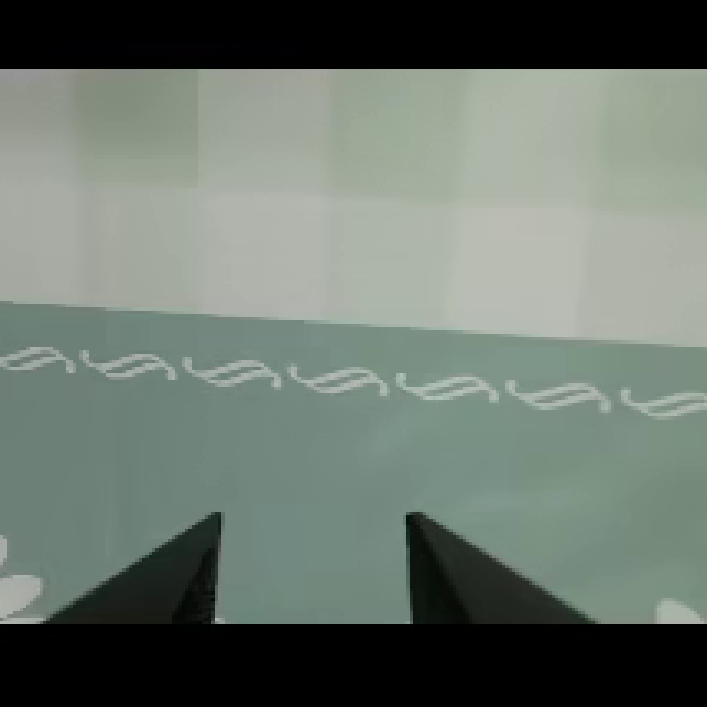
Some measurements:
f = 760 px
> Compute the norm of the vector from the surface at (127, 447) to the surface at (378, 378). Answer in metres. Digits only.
0.096
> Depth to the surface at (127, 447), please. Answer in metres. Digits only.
0.272
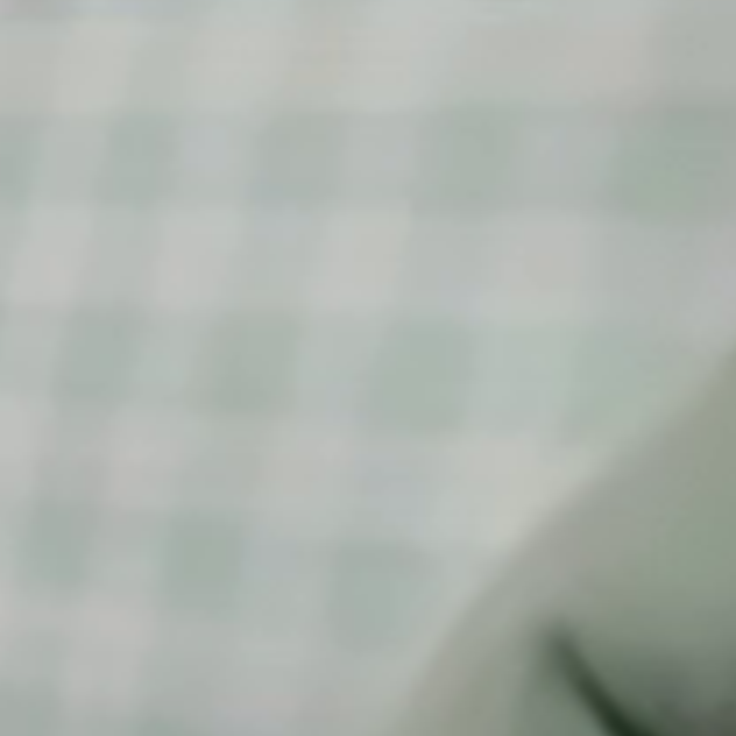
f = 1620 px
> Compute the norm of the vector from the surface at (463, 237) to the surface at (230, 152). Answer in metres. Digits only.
0.120
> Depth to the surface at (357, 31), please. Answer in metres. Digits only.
0.636
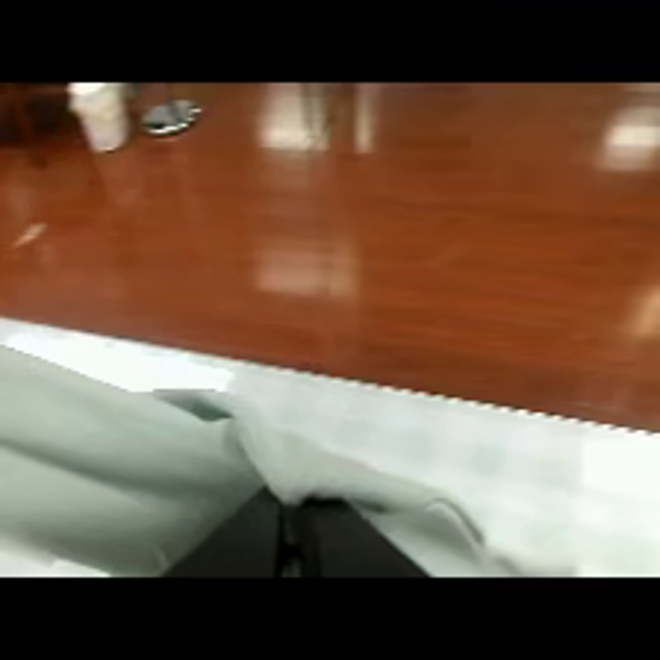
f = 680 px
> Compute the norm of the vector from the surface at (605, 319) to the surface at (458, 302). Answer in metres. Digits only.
0.162
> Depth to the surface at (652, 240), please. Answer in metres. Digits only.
0.829
